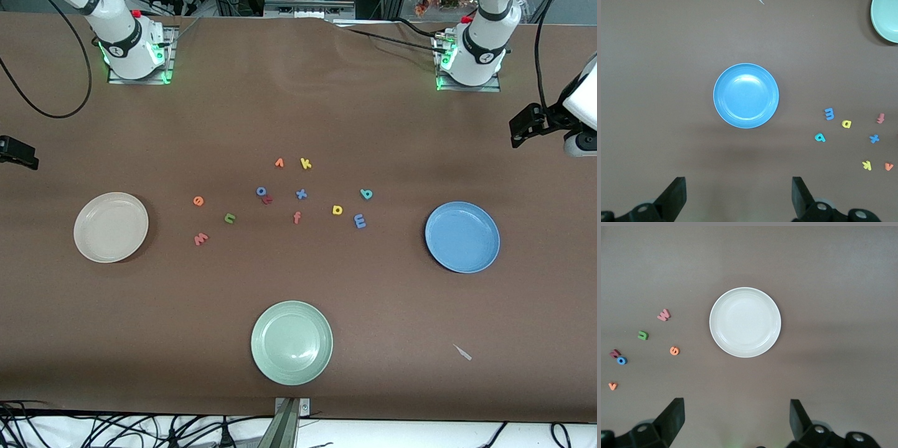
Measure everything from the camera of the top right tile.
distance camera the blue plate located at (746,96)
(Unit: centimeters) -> 56.1
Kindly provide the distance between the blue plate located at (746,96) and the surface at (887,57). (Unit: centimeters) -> 44.9
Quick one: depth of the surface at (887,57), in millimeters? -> 548
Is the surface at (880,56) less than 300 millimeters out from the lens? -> no
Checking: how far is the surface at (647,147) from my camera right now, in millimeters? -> 593
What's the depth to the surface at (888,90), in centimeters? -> 56.4
